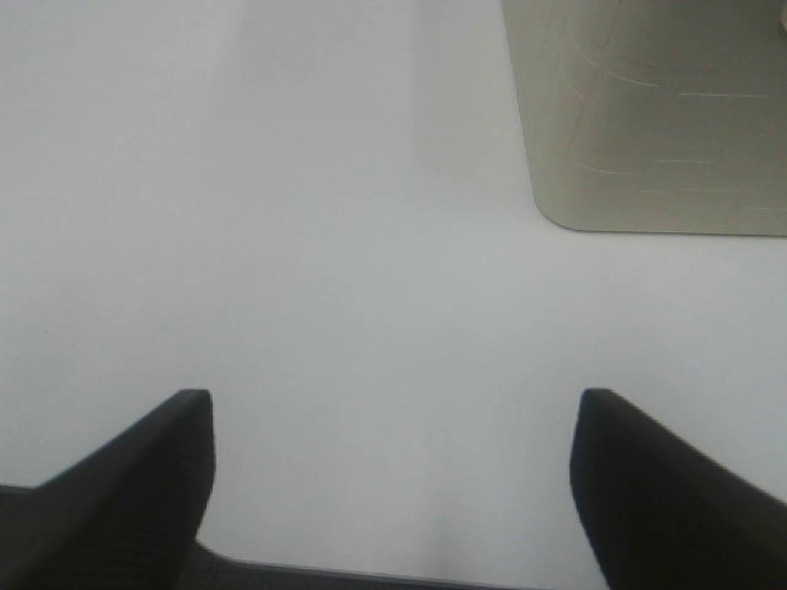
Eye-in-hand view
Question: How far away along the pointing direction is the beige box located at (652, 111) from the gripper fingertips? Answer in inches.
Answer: about 9.4 inches

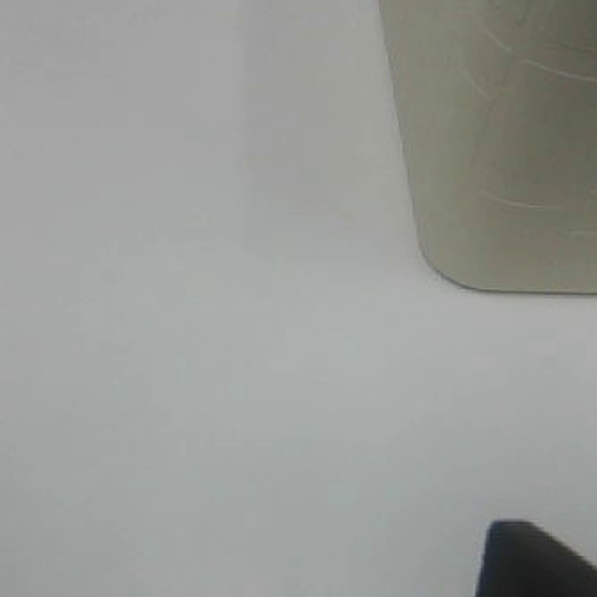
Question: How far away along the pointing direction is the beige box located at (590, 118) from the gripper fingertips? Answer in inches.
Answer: about 9.4 inches

